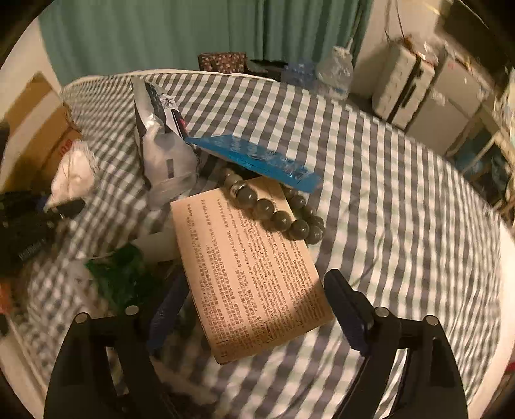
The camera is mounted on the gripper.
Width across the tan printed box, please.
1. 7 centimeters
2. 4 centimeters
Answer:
1. 7 centimeters
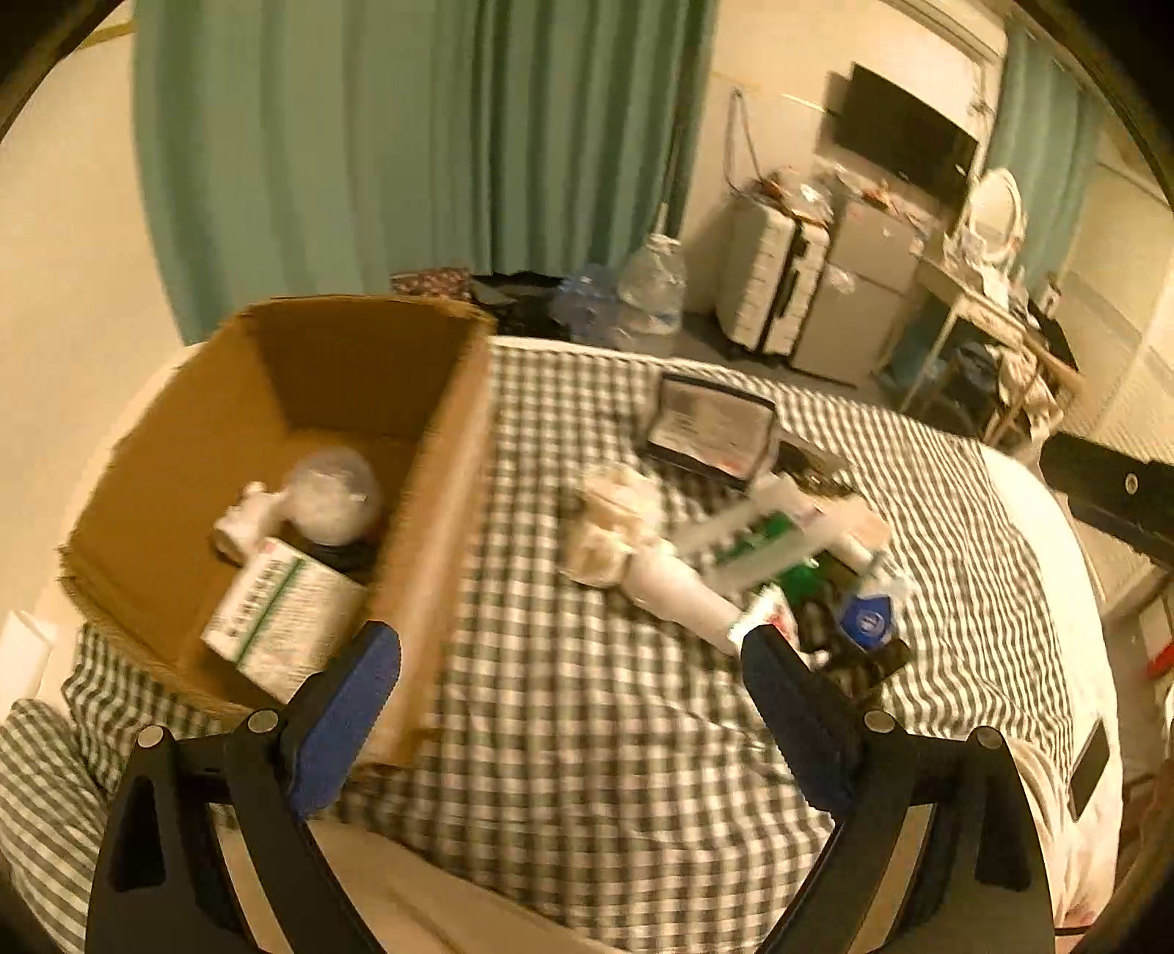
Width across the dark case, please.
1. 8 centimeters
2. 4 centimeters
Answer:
1. 8 centimeters
